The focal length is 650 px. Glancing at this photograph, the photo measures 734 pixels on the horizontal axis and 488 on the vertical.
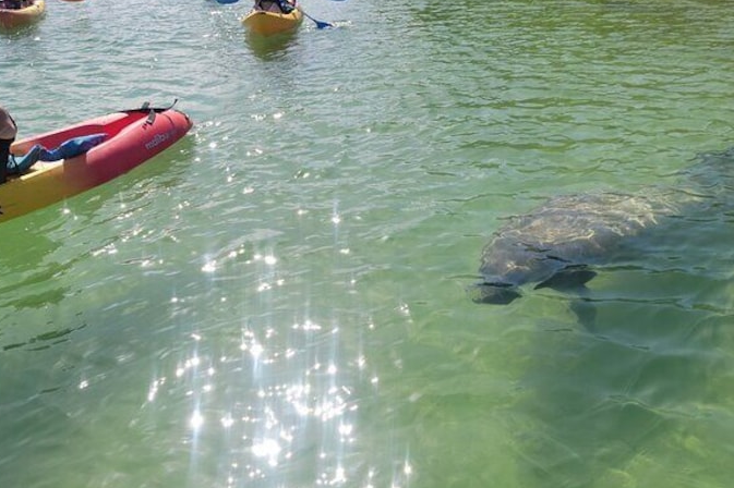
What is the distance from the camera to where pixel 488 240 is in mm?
6276

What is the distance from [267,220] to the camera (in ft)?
23.1

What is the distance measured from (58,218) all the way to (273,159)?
2647 millimetres

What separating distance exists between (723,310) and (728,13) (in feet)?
42.1

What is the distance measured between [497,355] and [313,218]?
292cm

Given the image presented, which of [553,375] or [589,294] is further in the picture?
[589,294]

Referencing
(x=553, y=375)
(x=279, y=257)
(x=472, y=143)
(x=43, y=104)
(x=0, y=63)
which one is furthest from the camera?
(x=0, y=63)

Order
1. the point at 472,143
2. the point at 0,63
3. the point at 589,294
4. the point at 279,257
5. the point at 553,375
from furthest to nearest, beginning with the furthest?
the point at 0,63, the point at 472,143, the point at 279,257, the point at 589,294, the point at 553,375

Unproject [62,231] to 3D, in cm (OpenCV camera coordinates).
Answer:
(-330, -14, 717)

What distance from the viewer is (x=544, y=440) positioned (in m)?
4.02

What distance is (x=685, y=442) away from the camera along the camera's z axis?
3917 millimetres

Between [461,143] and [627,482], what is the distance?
570cm

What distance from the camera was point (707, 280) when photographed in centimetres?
542

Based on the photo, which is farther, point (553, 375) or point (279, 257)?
point (279, 257)

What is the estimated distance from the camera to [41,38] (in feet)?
54.4

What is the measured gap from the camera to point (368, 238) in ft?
21.4

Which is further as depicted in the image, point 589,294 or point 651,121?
point 651,121

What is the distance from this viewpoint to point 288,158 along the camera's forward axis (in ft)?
28.2

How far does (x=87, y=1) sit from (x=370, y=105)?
1603 centimetres

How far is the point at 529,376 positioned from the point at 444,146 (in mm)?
4649

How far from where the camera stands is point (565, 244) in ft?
19.0

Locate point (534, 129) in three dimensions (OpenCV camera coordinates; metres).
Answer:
(2.36, -1.61, 8.96)

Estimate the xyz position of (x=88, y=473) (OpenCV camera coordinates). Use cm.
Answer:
(-171, 142, 408)
